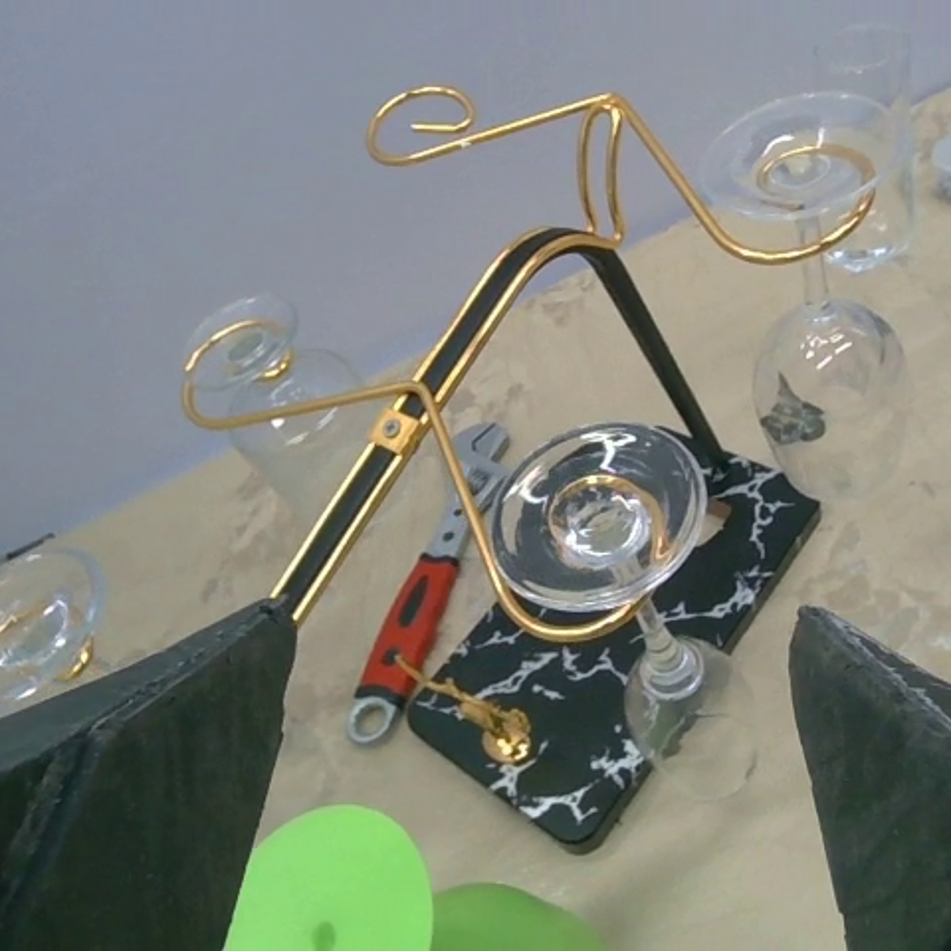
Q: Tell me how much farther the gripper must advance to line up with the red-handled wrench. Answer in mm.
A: 210 millimetres
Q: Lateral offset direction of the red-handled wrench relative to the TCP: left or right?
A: Left
